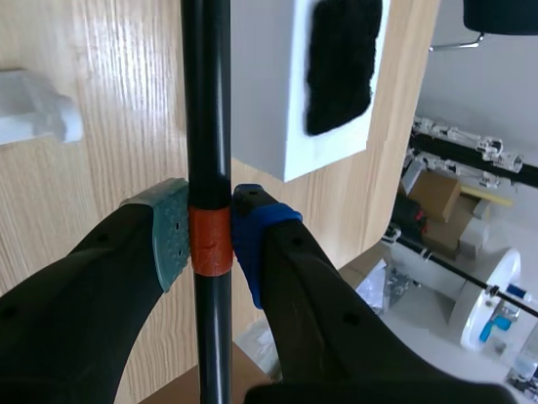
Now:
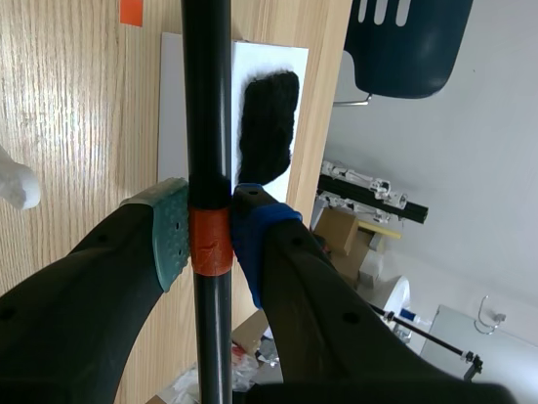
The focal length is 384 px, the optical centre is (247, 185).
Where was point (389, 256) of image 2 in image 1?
[496, 225]
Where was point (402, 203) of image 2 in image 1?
[517, 166]
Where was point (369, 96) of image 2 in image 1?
[481, 36]
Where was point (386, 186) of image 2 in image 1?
[497, 145]
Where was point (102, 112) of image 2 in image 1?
[157, 46]
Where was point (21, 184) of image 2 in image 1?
[61, 115]
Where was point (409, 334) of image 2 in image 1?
[517, 312]
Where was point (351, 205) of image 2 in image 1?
[453, 168]
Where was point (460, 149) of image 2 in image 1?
out of view
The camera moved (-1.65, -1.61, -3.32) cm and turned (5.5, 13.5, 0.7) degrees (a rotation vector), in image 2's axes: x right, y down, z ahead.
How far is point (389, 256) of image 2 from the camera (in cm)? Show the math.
Match in image 1: (496, 225)
Lens distortion: small
Without the rotation = (496, 225) rotated by (-5.5, -13.5, -0.7) degrees = (386, 254)
Parallax in x = 386 − 389 = -3 px, too small to triangulate
Depth by eye ≈ 238.4 cm
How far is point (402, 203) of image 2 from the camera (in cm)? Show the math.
Match in image 1: (517, 166)
Lens distortion: small
Without the rotation = (517, 166) rotated by (-5.5, -13.5, -0.7) degrees = (399, 201)
Parallax in x = 399 − 402 = -3 px, too small to triangulate
Depth by eye ≈ 175.6 cm
